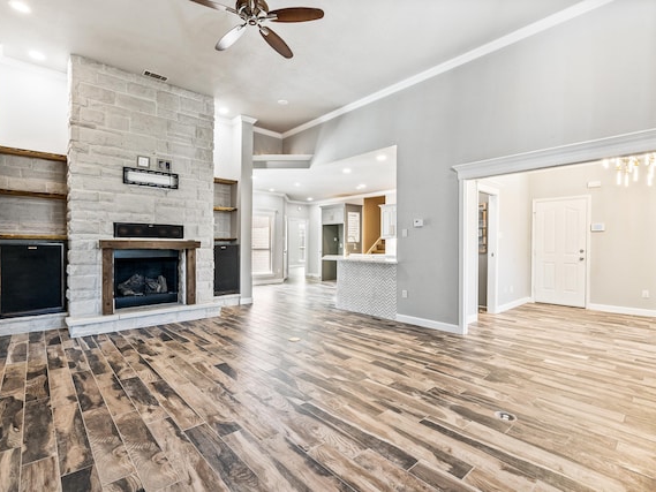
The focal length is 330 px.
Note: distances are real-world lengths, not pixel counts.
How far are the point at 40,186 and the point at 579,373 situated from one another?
269 inches

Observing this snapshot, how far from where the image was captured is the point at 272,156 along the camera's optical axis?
687 cm

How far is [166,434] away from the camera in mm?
2039

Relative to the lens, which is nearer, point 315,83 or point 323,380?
point 323,380

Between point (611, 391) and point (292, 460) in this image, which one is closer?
point (292, 460)

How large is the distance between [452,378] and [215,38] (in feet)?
14.9

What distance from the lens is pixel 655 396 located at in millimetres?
2657

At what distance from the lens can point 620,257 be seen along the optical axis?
5.96 metres

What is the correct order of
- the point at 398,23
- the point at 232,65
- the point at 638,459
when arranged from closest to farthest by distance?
the point at 638,459
the point at 398,23
the point at 232,65

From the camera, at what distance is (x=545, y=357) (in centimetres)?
352

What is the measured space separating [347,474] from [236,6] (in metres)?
3.78

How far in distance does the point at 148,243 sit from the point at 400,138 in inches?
158

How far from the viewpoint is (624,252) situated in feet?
19.4

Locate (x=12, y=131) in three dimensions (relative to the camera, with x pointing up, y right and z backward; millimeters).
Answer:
(1563, -4325, -4525)

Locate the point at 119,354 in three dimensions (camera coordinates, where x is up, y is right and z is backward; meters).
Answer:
(-1.15, -2.22, -3.54)

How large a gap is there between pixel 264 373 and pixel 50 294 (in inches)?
136

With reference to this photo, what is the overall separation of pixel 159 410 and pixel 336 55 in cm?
434

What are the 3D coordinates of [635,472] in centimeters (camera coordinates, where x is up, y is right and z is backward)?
(-118, 160, -176)

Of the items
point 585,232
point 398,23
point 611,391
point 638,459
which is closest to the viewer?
point 638,459

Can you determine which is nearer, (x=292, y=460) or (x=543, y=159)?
(x=292, y=460)

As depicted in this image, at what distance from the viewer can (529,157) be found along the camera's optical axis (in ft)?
12.4

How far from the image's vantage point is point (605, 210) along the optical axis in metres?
6.13

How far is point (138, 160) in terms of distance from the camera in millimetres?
4884
